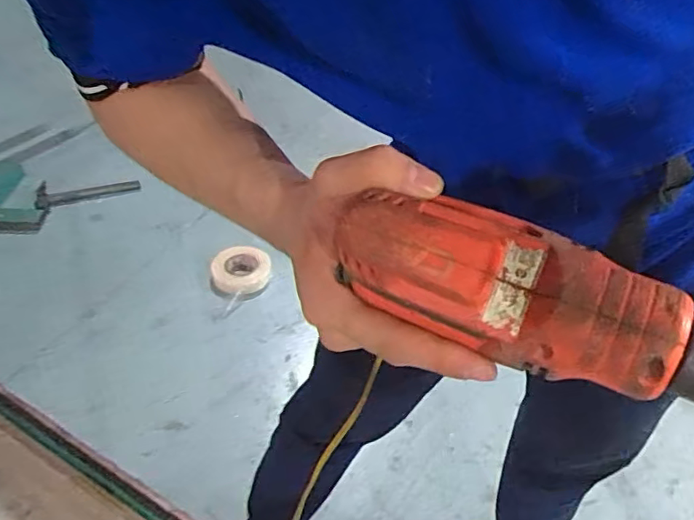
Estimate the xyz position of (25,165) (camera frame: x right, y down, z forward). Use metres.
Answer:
(-0.962, -0.286, 1.820)

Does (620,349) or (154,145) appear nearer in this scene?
(620,349)

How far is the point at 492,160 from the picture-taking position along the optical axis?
1.283 ft

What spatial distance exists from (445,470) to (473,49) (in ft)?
3.52

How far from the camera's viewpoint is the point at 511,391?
131.8 cm

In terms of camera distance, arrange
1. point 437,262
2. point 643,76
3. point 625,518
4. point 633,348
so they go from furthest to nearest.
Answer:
point 625,518 > point 643,76 > point 437,262 > point 633,348

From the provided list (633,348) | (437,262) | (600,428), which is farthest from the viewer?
(600,428)

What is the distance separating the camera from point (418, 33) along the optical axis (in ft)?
0.98

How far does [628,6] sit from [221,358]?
127.7cm

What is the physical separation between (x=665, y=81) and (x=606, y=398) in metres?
0.45

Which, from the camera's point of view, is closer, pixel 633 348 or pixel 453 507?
pixel 633 348

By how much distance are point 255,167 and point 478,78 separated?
0.14 meters

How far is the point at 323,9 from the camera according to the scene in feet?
0.99

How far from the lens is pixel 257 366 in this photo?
140.4cm

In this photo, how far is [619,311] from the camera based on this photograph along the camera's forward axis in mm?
203

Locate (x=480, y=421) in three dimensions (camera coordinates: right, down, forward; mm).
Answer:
(313, 374, 1284)

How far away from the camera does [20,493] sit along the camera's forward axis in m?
0.24

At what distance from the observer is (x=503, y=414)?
1289mm

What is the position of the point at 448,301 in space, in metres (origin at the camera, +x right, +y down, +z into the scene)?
(0.043, 0.017, 0.234)

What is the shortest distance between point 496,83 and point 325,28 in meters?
0.10

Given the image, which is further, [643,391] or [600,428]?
[600,428]

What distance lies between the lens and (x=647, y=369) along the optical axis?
0.660 ft

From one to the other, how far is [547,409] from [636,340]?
547 mm
